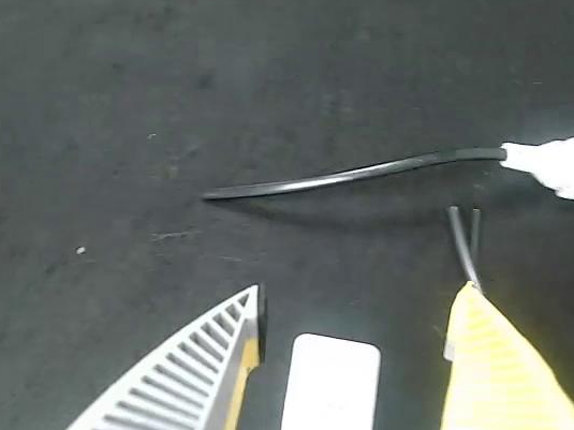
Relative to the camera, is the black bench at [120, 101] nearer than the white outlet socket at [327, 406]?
No.
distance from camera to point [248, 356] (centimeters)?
It's roughly 11.3 cm from the lens.
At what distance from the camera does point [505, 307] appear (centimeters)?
Roughly 19.3 cm.
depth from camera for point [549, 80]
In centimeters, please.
Estimated at 21.9 cm.
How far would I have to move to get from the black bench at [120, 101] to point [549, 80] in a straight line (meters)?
Approximately 0.191 m.
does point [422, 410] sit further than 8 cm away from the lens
Yes.
